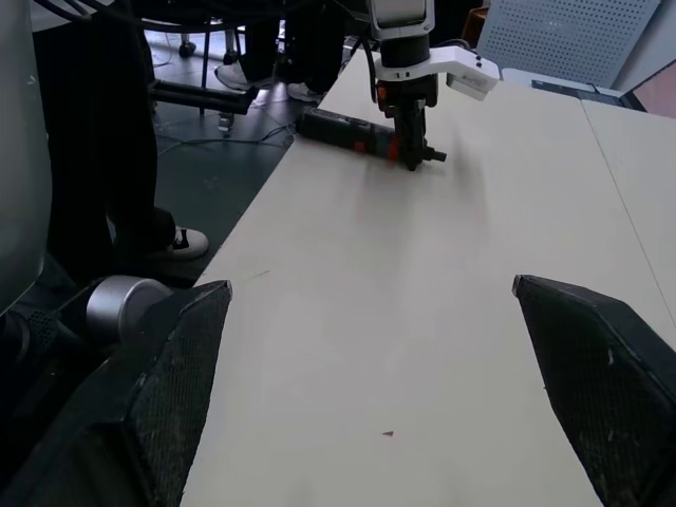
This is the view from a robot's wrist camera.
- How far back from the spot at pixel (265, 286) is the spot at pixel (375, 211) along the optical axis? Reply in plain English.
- The spot at pixel (375, 211) is 84 millimeters farther back.
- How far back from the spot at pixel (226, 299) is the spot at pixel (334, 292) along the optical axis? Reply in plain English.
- The spot at pixel (334, 292) is 221 millimeters farther back.
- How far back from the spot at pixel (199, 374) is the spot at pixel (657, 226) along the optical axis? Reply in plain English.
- The spot at pixel (657, 226) is 361 millimeters farther back.
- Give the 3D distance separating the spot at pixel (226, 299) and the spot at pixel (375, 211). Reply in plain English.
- That's roughly 313 millimeters.
